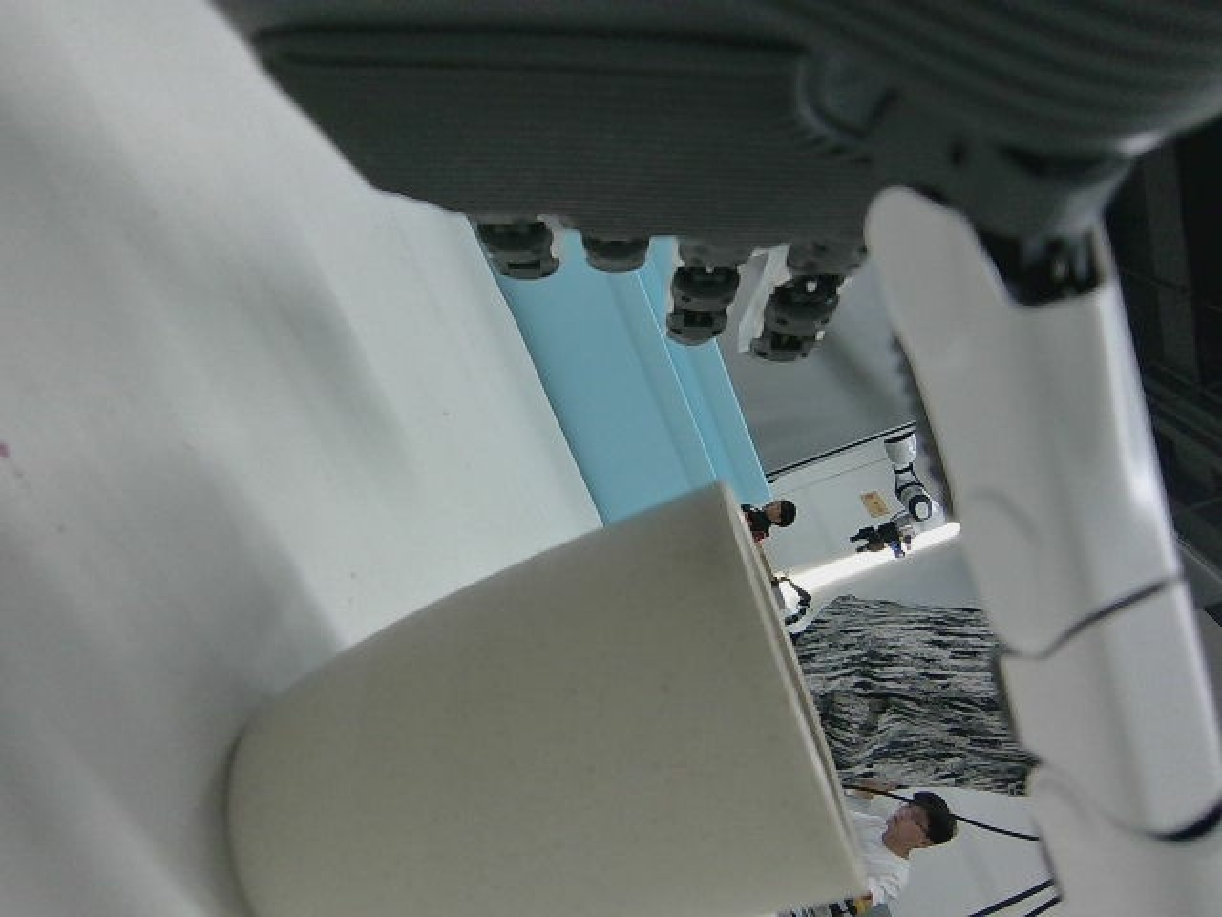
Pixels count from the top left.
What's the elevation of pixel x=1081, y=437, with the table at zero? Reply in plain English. Its height is 15.7 cm.
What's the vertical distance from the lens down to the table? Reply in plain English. The camera is at 11.5 cm.
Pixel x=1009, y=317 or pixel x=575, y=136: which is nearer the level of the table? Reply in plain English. It's pixel x=575, y=136.
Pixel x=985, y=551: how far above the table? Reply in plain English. Its height is 14.3 cm.
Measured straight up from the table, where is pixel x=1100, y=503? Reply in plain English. It's 15.7 cm up.
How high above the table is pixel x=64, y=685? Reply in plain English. Its height is 0.0 cm.
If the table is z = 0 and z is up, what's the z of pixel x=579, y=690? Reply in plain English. Its height is 7.6 cm.
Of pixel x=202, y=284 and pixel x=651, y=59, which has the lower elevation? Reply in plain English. It's pixel x=202, y=284.
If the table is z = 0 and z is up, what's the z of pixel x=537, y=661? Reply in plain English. Its height is 6.9 cm.
